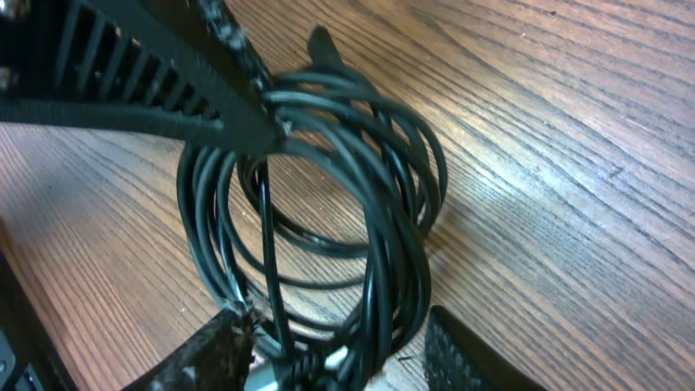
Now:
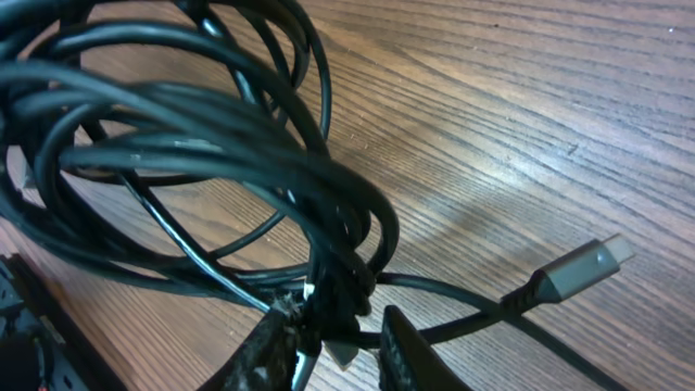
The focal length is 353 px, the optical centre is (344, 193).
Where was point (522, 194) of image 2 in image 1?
[546, 214]
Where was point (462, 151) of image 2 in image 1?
[485, 151]
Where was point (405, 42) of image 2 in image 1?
[442, 15]
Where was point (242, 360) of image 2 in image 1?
on the gripper
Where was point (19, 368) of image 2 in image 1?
out of view
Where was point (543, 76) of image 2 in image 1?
[597, 81]
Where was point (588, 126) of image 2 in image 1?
[639, 148]
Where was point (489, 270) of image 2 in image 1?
[491, 293]
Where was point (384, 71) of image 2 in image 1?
[412, 44]
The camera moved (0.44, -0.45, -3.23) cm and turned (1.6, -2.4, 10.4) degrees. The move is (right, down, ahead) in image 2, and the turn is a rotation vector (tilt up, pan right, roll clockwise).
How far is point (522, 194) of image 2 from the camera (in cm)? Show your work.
In image 1: (546, 214)
Lens distortion: small
Without the rotation = (546, 214) rotated by (-1.6, 2.4, -10.4) degrees = (568, 185)
Disparity in x = 568 − 522 = 46 px
Pixels from centre = 568 − 344 = 224 px
Depth = (focal length × move right − pixels from centre × move ahead) / disparity = (353 × 0.44 − 224 × (-3.23)) / 46 = (155.32 − (-723.52)) / 46 = 878.84 / 46 = 19.1 cm
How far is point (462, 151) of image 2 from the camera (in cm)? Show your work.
In image 1: (485, 151)
Lens distortion: small
Without the rotation = (485, 151) rotated by (-1.6, 2.4, -10.4) degrees = (493, 134)
Disparity in x = 493 − 462 = 31 px
Pixels from centre = 493 − 344 = 149 px
Depth = (focal length × move right − pixels from centre × move ahead) / disparity = (353 × 0.44 − 149 × (-3.23)) / 31 = (155.32 − (-481.27)) / 31 = 636.59 / 31 = 20.5 cm
